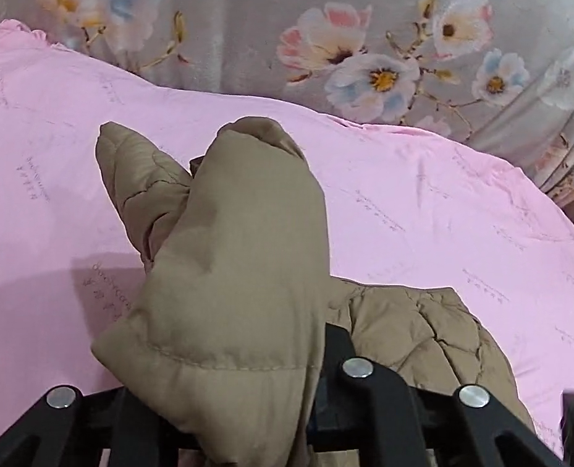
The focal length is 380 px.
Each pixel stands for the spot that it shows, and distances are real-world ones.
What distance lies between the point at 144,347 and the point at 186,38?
2.513 feet

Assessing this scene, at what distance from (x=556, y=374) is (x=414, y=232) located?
344 mm

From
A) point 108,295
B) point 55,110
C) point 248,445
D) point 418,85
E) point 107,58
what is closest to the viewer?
point 248,445

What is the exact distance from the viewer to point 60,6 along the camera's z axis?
585 mm

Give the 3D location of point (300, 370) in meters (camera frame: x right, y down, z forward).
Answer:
(0.003, 0.030, 0.079)

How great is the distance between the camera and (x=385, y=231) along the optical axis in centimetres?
60.4

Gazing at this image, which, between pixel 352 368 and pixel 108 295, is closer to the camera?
pixel 352 368

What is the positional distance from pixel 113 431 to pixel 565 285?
0.870 m

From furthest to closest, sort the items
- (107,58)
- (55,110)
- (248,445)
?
1. (107,58)
2. (55,110)
3. (248,445)

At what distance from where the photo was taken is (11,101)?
1.544 feet

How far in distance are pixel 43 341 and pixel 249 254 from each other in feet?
0.997

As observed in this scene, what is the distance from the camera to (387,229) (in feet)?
1.991

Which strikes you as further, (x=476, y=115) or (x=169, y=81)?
(x=476, y=115)

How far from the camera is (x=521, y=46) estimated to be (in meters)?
0.714

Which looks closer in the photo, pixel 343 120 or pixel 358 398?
pixel 358 398

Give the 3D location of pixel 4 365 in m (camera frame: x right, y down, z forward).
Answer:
(-0.240, 0.121, 0.247)

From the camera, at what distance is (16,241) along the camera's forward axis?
1.131ft

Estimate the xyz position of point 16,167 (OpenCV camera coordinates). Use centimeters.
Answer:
(-37.4, -8.2, 42.4)

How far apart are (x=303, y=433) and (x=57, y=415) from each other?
0.170 feet

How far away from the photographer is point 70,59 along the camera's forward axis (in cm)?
61.2

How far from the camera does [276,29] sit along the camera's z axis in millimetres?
690

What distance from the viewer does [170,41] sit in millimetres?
685
